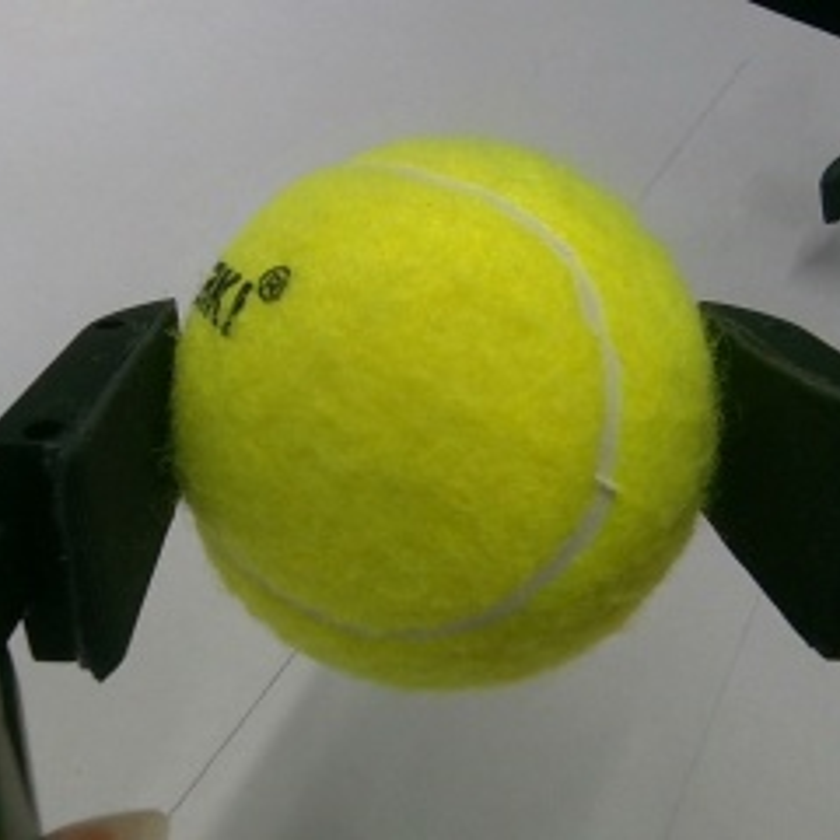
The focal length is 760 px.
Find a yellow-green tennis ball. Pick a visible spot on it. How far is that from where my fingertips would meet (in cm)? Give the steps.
Where the fingertips would meet: at (418, 387), depth ≈ 10.8 cm
Yellow-green tennis ball: at (442, 383), depth ≈ 6.2 cm
Forward = object depth - fingertip depth = 6.2 - 10.8 = -4.6 cm
Right of the fingertips ≈ 0.0 cm
Down from the fingertips ≈ 0.2 cm
Straight-line distance = sqrt(forward^2 + right^2 + down^2) = sqrt((-4.6)^2 + 0.0^2 + 0.2^2) = 4.6 cm
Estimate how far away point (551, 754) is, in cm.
17.7
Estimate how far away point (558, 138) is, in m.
0.31
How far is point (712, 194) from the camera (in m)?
0.30
